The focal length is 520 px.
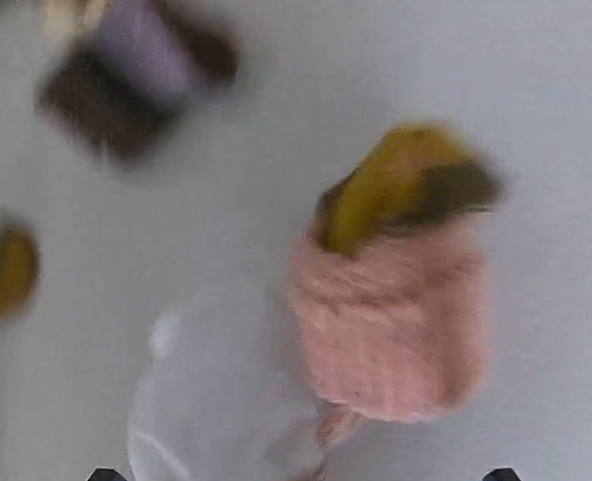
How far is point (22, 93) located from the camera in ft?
0.88

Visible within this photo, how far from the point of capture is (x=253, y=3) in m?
0.22

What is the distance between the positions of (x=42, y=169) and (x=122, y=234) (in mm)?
72

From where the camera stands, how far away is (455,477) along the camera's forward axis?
15.9cm

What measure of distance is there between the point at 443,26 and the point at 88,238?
182 mm

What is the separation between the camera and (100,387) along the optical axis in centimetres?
21.3

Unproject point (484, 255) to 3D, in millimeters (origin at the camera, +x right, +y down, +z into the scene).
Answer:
(65, 4, 170)

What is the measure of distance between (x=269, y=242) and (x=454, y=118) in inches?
3.36

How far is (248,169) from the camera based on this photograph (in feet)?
0.68

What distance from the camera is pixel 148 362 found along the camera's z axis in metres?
0.21

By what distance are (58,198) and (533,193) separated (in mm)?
215

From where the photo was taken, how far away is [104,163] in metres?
0.23

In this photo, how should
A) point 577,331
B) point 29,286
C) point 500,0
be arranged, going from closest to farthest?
point 577,331, point 500,0, point 29,286

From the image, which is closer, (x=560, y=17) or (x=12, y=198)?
(x=560, y=17)

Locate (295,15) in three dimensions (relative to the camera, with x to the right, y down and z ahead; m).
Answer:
(-0.001, -0.102, 0.215)

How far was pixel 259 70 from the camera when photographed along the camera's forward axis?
215 millimetres

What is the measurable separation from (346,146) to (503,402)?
11.0 centimetres

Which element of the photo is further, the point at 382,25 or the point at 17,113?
the point at 17,113

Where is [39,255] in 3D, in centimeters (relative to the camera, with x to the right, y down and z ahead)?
(-13.0, 0.3, 23.8)

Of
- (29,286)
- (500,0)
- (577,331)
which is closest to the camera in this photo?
(577,331)

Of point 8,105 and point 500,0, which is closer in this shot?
point 500,0

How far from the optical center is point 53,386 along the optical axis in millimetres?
223

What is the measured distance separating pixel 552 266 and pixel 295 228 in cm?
9.5
